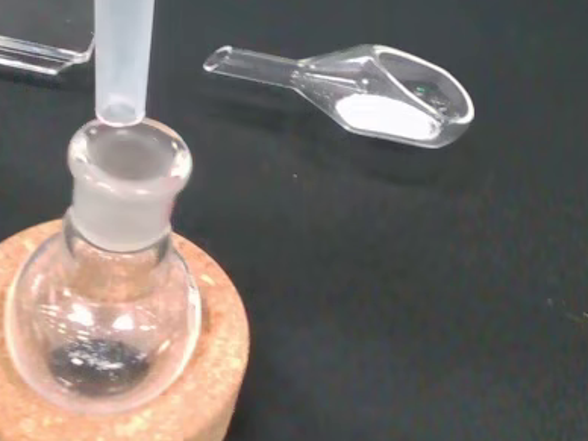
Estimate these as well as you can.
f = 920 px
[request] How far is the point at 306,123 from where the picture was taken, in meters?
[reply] Roughly 0.360 m from the viewpoint.
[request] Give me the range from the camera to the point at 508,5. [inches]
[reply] That's 17.9 in.
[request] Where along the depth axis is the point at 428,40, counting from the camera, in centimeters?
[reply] Estimated at 41.8 cm.
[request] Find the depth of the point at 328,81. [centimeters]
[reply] It's about 35.5 cm away.
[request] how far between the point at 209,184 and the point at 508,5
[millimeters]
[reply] Roughly 208 mm in a straight line.
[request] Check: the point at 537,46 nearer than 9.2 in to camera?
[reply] No
